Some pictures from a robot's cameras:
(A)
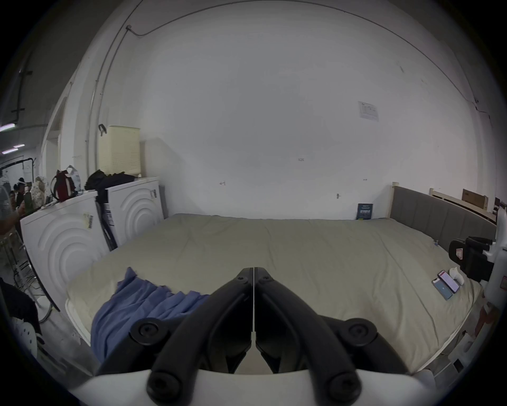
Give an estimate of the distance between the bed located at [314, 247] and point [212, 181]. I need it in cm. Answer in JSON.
{"answer_cm": 94.6}

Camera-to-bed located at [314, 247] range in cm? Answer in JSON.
{"answer_cm": 72.3}

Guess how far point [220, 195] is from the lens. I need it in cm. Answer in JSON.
{"answer_cm": 126.6}

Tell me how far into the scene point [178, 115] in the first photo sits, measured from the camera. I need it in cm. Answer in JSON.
{"answer_cm": 112.4}

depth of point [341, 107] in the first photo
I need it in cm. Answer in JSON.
{"answer_cm": 95.9}

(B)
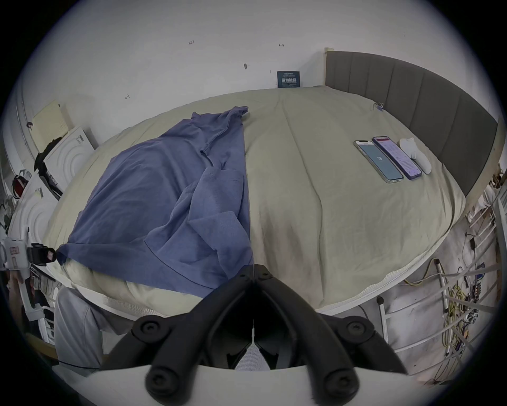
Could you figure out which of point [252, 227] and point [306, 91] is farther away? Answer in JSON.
{"answer": "point [306, 91]"}

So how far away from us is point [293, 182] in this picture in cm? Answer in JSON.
{"answer_cm": 24.3}

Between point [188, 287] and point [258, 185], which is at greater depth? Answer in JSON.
{"answer": "point [258, 185]"}

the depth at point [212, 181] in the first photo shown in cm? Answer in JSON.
{"answer_cm": 124.5}

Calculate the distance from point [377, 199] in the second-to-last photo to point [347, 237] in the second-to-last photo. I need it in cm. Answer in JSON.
{"answer_cm": 70.8}

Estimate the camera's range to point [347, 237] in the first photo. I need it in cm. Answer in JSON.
{"answer_cm": 79.6}

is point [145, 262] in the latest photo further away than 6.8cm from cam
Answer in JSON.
{"answer": true}

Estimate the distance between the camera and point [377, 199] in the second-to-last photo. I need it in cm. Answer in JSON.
{"answer_cm": 110.3}

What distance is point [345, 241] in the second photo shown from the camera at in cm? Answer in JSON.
{"answer_cm": 17.0}

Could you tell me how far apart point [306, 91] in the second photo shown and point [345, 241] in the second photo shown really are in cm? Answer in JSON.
{"answer_cm": 88.4}

